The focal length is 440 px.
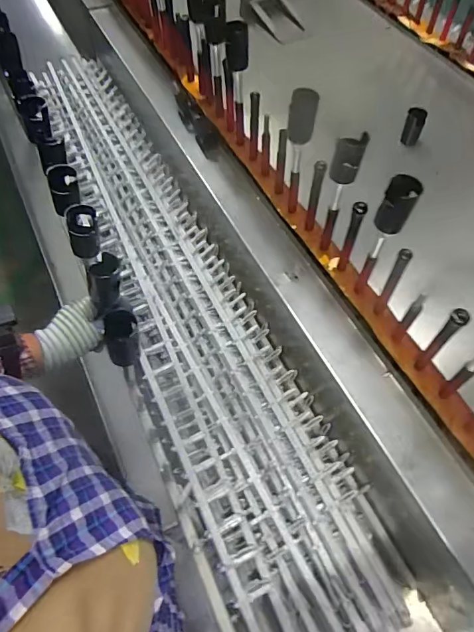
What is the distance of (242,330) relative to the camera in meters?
0.835

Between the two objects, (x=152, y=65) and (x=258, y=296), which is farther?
(x=152, y=65)

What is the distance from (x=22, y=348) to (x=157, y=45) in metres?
0.861

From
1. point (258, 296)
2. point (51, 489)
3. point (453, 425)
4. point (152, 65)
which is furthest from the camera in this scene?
point (152, 65)

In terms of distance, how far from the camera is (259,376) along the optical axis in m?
0.793

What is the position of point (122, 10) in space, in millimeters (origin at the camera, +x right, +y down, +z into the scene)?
(-302, -804, 1169)

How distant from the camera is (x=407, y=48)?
3.792 ft

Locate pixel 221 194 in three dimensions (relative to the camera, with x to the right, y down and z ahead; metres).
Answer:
(-0.032, -0.248, 0.902)

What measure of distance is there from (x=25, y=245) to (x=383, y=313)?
61.90 inches

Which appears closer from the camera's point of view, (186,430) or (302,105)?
(302,105)

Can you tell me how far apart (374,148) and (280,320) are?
43.5cm

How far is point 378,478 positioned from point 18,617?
63.7cm

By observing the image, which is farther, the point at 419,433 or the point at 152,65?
the point at 152,65

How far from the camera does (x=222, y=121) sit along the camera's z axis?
37.29 inches

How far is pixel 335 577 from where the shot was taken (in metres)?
0.639

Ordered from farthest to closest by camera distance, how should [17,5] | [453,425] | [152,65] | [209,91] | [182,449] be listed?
[17,5], [152,65], [209,91], [182,449], [453,425]

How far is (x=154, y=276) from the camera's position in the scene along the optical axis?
92.9cm

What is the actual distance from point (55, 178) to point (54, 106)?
693 millimetres

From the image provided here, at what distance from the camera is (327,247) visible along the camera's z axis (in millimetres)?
762

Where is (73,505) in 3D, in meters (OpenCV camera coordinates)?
(-0.114, 0.132, 0.308)

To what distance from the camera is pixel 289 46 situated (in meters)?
1.147

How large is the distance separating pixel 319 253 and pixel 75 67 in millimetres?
978

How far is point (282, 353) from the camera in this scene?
0.844m
